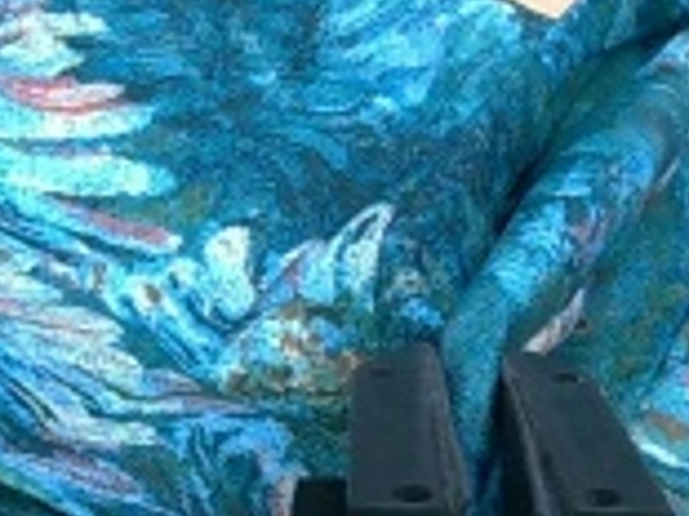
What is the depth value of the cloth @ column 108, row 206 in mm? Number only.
187
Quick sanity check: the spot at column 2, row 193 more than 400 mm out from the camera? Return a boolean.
false
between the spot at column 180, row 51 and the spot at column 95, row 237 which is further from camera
spot at column 180, row 51
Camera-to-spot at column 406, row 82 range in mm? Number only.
228
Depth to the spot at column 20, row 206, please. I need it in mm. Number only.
180
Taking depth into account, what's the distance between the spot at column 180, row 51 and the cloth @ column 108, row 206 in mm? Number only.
52
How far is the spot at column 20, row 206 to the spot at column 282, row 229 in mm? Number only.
48
